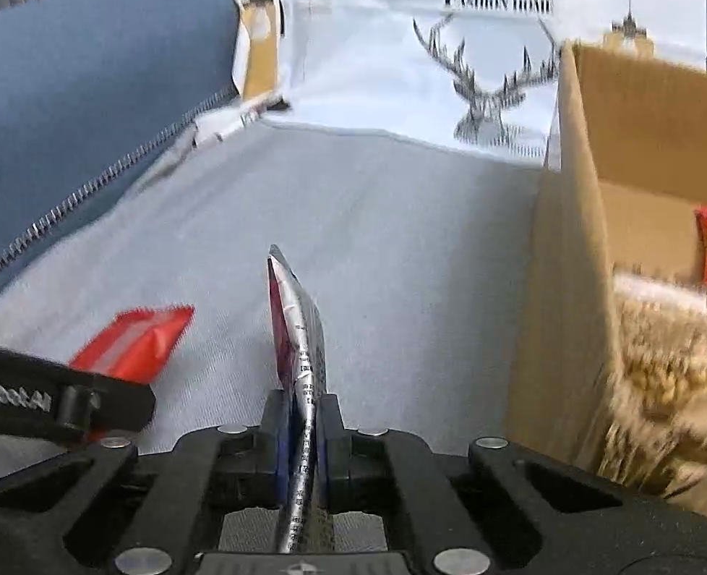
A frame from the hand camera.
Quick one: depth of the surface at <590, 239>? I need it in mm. About 134 millimetres.
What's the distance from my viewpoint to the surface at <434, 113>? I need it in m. About 0.533 metres.
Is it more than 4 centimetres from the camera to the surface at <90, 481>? Yes.
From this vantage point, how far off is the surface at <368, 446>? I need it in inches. About 3.9 inches.
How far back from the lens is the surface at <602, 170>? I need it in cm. About 37.3 centimetres.
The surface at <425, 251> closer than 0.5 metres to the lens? Yes.
